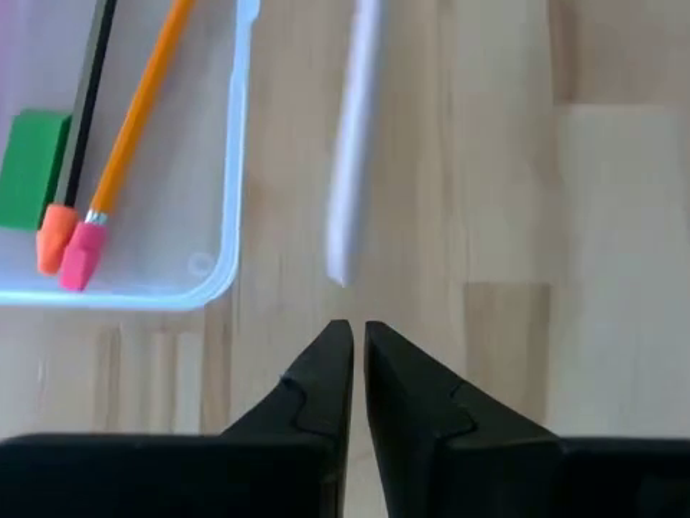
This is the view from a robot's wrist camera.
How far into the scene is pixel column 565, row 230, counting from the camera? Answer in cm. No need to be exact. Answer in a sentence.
Pixel column 565, row 230 lies at roughly 17 cm from the camera.
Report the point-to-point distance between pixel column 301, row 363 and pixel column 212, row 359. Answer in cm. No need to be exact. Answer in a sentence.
Pixel column 212, row 359 lies at a distance from pixel column 301, row 363 of about 10 cm.
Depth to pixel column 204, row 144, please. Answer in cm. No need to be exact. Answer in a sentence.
From the viewpoint of this photo, pixel column 204, row 144 is 18 cm away.
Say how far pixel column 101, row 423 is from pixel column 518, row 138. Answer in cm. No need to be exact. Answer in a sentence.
A string stretched from pixel column 101, row 423 to pixel column 518, row 138 would measure 19 cm.
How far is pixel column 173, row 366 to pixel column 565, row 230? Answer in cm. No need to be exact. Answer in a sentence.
The estimated distance from pixel column 565, row 230 to pixel column 173, row 366 is 15 cm.
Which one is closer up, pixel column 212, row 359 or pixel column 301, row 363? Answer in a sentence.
When pixel column 212, row 359 and pixel column 301, row 363 are compared by distance to the camera, the closer is pixel column 301, row 363.
